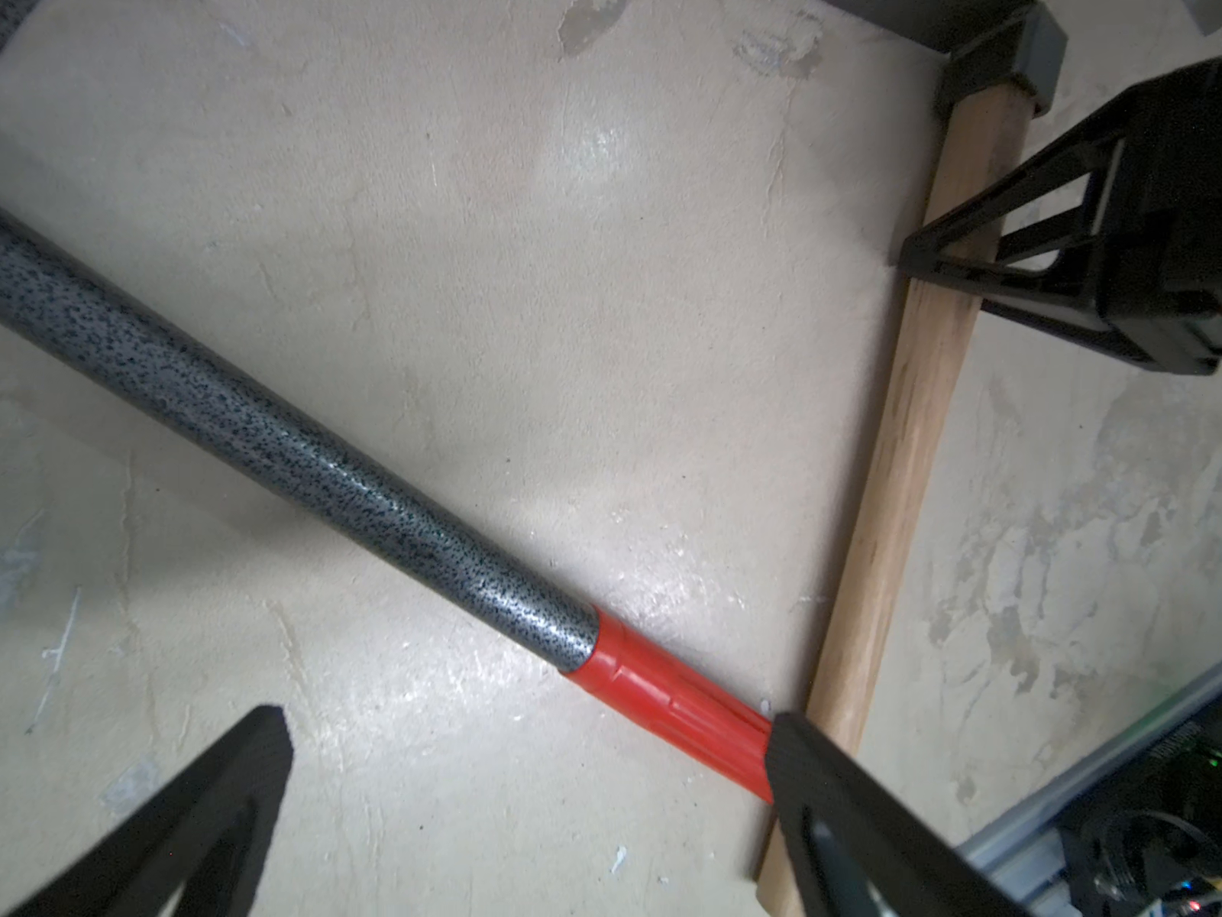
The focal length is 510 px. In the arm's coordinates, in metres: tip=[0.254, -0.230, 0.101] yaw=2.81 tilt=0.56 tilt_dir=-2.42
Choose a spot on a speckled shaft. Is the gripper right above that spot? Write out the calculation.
Speckled shaft: at (137, 345)
Spot straight below the gripper: (473, 625)
Offset right in the picture ≈ -0.085 m
Offset up in the picture ≈ 0.074 m
Picture right, in the arm's axes = (cos(yaw), sin(yaw)) = (cos(2.81), sin(2.81)) = (-0.946, 0.326)
Picture up, in the arm's axes = (-sin(yaw), cos(yaw)) = (-0.326, -0.946)
Move = offset right × picture right + offset up × picture up = -0.085 × (-0.946, 0.326) + 0.074 × (-0.326, -0.946) = (0.056, -0.098) m
New position = tip + move = (0.254, -0.230) + (0.056, -0.098) = (0.310, -0.328) m
Length of the move = √(0.056² + (-0.098)²) = 0.113 m
Lined up (within 0.02 m)? 0.113 ≥ 0.02, so no
